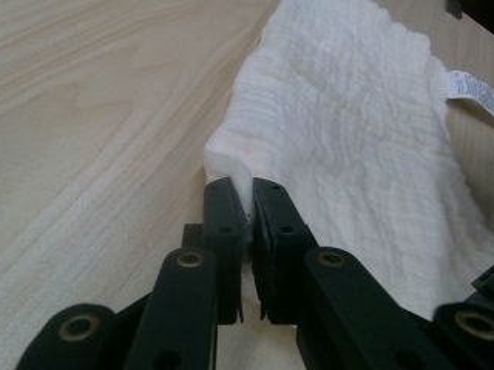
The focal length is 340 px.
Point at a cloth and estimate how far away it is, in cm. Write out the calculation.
Position in the image: (331, 130)
Edge pixels: (244, 66), (477, 209)
Span in pixels = sqrt((477 - 244)^2 + (209 - 66)^2) = 273 px
Physical span: about 16.1 cm
Depth = focal length * physical span / span in pixels = 340 * 16.1 / 273 = 20.1 cm
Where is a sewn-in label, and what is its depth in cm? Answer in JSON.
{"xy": [468, 88], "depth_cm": 27.1}
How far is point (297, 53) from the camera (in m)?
0.204
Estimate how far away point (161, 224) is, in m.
0.126
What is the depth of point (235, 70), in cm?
18.7
